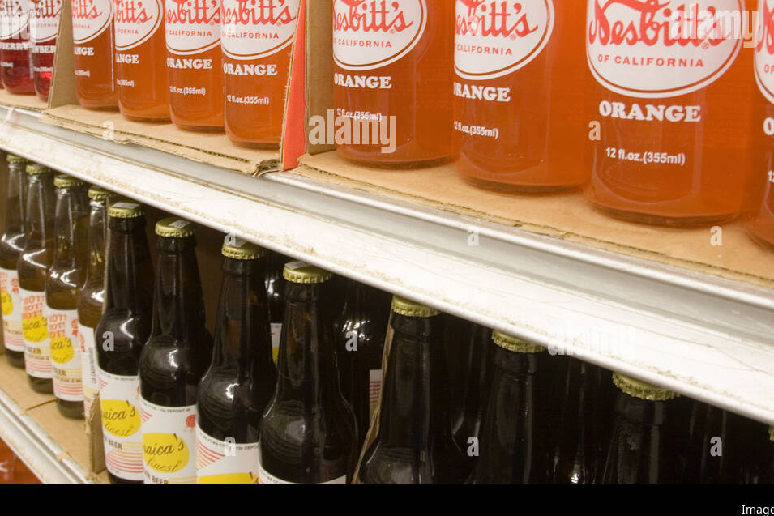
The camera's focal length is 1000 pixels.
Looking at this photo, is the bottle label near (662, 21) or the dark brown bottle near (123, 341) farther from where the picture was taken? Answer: The dark brown bottle.
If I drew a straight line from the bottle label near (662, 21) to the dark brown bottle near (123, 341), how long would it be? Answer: 45.6 centimeters.
